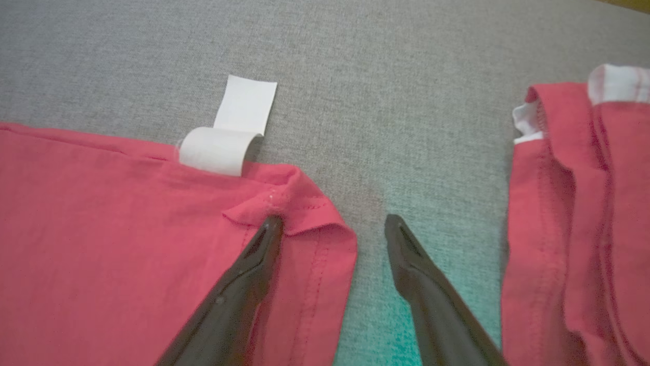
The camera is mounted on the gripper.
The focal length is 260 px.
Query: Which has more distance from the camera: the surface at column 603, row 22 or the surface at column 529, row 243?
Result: surface at column 603, row 22
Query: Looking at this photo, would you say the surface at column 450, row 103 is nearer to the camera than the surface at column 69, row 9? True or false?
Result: true
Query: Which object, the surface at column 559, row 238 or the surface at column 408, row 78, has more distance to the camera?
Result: surface at column 408, row 78
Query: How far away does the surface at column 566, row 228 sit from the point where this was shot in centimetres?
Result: 9.4
